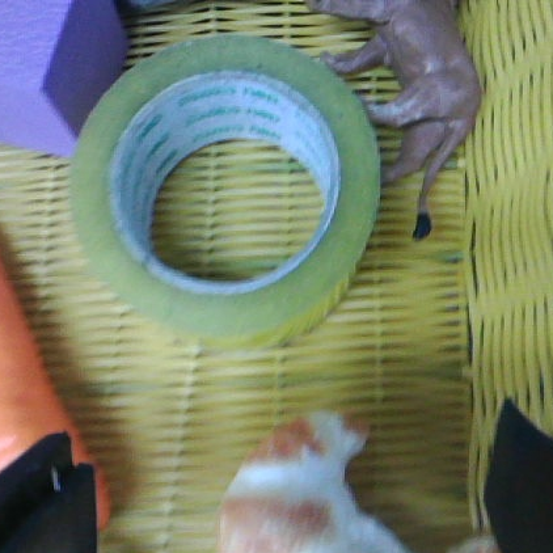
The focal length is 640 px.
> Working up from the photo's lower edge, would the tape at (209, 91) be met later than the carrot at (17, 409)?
yes
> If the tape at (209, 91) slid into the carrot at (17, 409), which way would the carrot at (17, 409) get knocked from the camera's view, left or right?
left
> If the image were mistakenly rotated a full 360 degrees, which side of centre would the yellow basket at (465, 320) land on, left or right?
right
